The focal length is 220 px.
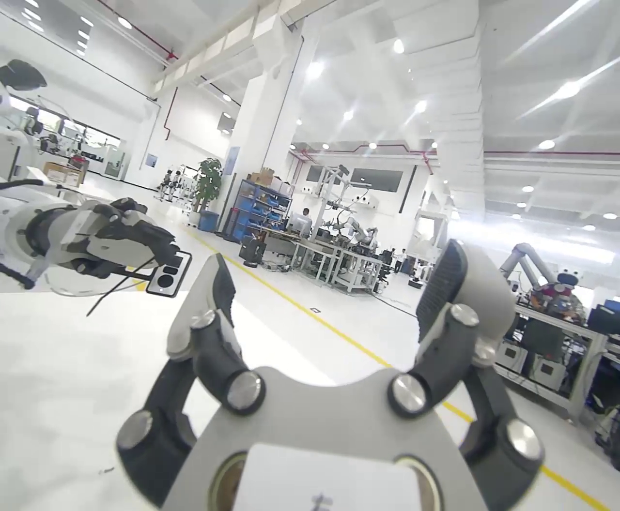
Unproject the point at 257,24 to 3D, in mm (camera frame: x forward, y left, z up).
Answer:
(4464, 1458, 4439)

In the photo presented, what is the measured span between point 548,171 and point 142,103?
434.08 inches

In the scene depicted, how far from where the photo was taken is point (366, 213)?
702.5 cm

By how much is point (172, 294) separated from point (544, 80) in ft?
21.31

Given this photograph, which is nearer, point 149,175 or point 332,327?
point 332,327

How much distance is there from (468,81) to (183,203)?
7.05 meters

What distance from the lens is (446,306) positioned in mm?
77

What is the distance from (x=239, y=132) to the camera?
4901mm

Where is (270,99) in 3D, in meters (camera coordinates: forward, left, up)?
(4.873, 1.324, 3.154)

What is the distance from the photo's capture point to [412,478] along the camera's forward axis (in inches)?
1.67

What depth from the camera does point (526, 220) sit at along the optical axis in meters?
6.12

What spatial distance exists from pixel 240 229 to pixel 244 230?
98 millimetres

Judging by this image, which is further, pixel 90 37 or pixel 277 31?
pixel 90 37

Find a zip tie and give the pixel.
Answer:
(116, 285)

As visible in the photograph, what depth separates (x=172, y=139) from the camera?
6170 mm

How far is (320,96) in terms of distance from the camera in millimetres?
5871

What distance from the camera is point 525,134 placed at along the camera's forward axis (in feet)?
16.70

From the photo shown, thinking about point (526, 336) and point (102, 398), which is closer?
point (102, 398)
